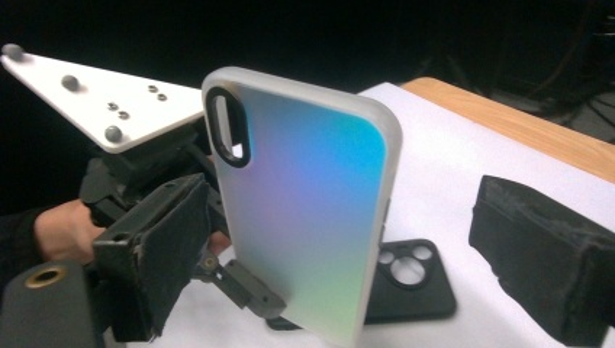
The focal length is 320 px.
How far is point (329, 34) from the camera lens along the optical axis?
1.175 m

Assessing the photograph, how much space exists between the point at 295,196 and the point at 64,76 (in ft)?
0.384

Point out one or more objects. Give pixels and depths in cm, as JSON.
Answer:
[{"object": "case", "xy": [305, 210], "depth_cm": 12.6}]

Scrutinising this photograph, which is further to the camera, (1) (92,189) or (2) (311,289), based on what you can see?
(1) (92,189)

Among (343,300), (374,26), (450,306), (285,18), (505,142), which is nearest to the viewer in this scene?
(343,300)

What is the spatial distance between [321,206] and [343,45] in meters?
1.233

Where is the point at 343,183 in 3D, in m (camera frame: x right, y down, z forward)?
(0.012, 0.003, 0.109)

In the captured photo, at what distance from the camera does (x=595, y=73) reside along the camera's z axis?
135.0 centimetres

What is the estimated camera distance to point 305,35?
1.108 meters

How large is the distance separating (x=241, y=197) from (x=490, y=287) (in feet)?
0.809

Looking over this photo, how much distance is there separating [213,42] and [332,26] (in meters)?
0.471

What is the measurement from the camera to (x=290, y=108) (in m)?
0.102

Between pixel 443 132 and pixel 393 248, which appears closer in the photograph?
pixel 393 248

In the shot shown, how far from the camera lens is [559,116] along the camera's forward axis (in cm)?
140.6

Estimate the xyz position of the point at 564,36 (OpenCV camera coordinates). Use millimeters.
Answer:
(945, -500, 1147)

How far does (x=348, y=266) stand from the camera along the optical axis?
0.433 ft

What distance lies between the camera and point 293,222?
0.133 m

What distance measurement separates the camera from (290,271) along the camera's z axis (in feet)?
0.509
